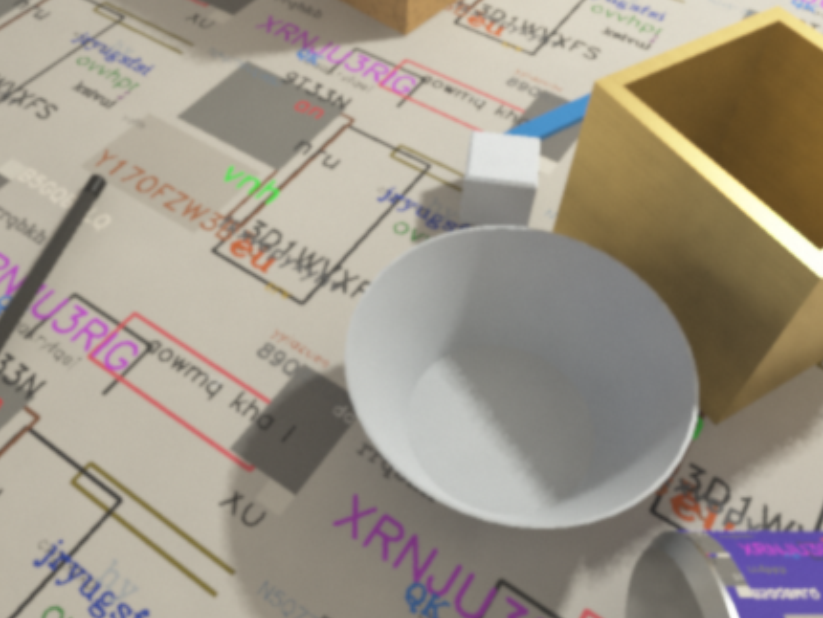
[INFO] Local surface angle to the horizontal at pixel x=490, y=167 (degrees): 1
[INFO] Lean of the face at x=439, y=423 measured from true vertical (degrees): 90
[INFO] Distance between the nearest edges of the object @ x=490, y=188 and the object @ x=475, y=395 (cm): 4.2
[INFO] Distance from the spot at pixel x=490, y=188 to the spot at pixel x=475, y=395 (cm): 8.1
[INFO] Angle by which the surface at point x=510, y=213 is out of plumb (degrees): 0
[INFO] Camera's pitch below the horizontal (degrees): 54
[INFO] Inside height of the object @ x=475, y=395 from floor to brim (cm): 4.1
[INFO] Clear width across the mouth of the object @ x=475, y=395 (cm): 9.9
